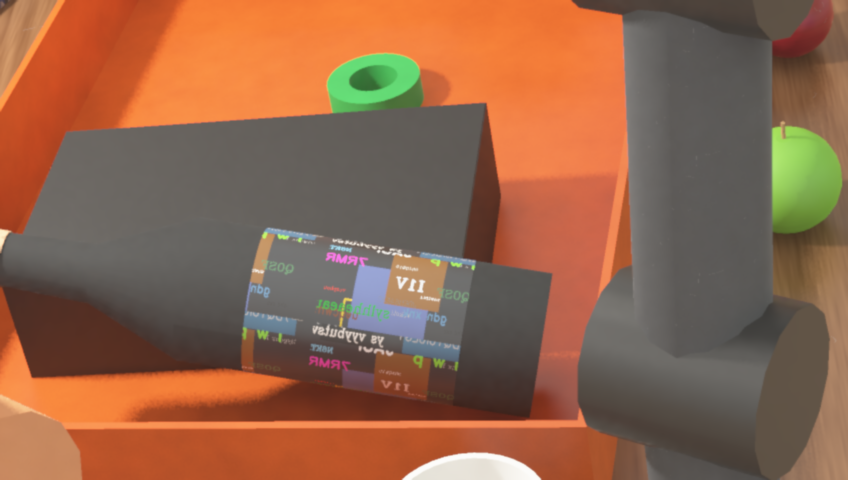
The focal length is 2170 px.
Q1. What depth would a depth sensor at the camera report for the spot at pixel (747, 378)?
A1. 2.7 ft

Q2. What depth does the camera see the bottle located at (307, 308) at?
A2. 3.6 ft

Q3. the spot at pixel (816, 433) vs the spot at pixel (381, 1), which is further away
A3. the spot at pixel (381, 1)

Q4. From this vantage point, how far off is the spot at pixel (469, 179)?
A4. 4.0 ft

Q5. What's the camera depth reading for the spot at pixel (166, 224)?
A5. 4.0 ft

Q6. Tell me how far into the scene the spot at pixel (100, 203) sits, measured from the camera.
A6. 4.1 ft

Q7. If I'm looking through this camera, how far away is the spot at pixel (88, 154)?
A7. 4.2 ft

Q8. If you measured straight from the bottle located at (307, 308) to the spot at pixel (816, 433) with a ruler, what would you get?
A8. 0.9 ft

